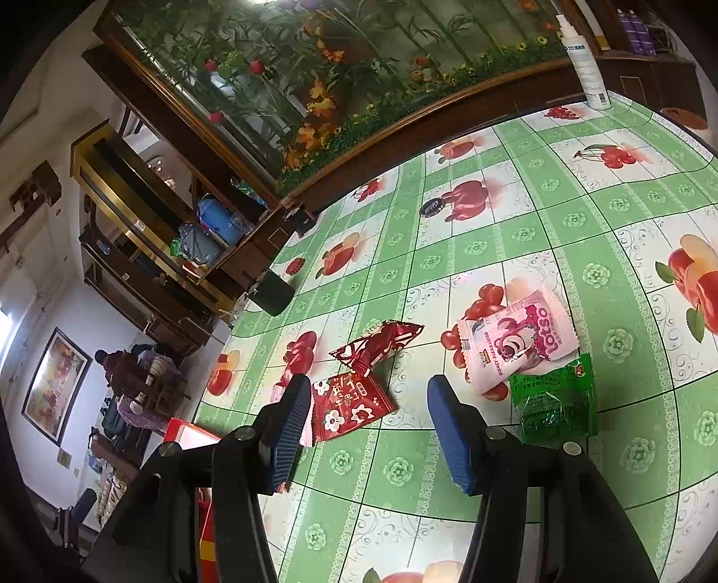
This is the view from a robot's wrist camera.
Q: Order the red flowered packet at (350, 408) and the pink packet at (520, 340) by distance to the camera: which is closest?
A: The closer one is the pink packet.
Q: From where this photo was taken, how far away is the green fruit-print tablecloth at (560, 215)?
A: 19.6 cm from the camera.
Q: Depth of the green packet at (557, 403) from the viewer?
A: Looks like 11.0 cm.
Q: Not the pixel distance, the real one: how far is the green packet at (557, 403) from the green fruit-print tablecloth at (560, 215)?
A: It comes to 17.8 cm.
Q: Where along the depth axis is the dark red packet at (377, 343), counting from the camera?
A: I'd estimate 21.0 cm.
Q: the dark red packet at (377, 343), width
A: About 2.3 cm.
